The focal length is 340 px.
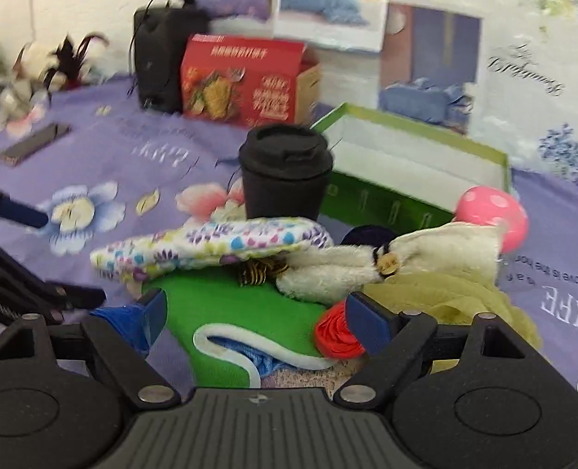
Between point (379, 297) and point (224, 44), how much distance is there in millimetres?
517

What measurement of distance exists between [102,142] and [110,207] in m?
0.21

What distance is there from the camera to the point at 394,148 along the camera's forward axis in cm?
52.9

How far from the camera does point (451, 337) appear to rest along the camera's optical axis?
3.34 inches

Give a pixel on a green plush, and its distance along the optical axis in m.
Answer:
(231, 315), 0.208 m

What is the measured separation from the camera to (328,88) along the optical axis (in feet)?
2.02

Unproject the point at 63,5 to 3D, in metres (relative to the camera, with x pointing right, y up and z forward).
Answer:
(-0.707, 0.723, 0.734)

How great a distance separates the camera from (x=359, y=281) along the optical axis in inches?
9.70

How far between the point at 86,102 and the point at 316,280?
0.71 meters

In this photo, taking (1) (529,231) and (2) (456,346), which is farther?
(1) (529,231)

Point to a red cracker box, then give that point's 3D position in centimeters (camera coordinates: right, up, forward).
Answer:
(245, 87), at (-7.1, 24.8, 54.2)

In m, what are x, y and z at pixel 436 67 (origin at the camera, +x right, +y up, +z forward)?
(0.251, 0.271, 0.485)

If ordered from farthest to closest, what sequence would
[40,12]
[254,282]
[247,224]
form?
[40,12], [254,282], [247,224]

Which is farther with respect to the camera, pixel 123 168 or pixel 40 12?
pixel 40 12

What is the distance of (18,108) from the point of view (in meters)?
0.59

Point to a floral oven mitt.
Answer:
(213, 246)

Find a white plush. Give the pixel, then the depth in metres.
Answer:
(420, 260), 0.236 metres

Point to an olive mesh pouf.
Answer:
[462, 292]

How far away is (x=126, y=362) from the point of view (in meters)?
0.07

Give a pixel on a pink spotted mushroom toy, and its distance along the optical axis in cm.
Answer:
(490, 214), 23.2 cm

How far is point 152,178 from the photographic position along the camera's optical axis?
1.477 ft

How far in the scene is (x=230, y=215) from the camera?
399mm

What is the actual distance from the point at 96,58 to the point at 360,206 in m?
0.89
